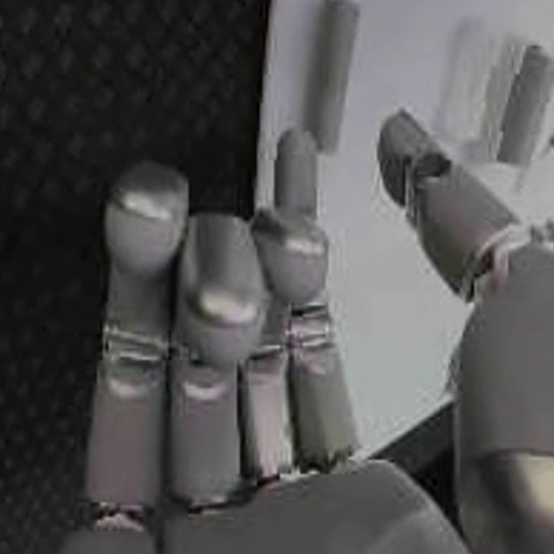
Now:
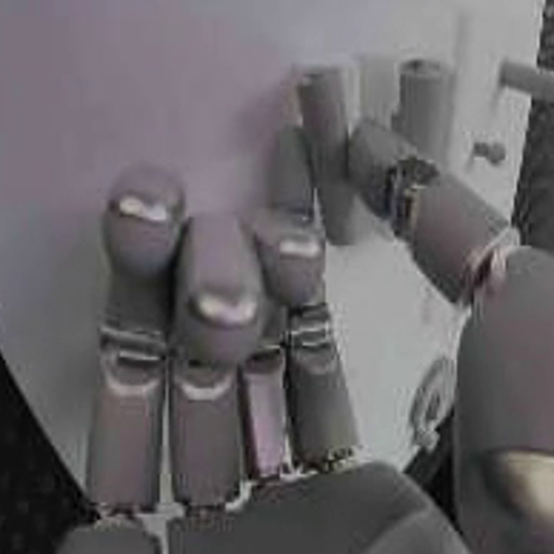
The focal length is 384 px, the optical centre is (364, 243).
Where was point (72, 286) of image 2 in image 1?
[312, 71]
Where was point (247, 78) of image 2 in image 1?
[439, 4]
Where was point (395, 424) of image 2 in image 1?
[440, 355]
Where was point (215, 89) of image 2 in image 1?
[423, 1]
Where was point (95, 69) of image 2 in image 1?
out of view
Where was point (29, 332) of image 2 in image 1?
[276, 85]
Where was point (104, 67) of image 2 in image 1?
out of view
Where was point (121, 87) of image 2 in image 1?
out of view
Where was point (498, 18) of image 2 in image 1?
out of view
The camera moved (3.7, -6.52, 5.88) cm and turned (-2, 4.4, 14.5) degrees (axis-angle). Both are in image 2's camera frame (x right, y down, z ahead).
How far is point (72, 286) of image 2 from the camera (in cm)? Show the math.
Same point in image 1: (312, 71)
Lens distortion: too large to triangulate
Depth: about 9.3 cm
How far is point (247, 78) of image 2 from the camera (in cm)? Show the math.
Same point in image 1: (439, 4)
Lens distortion: too large to triangulate
Depth: about 11.8 cm
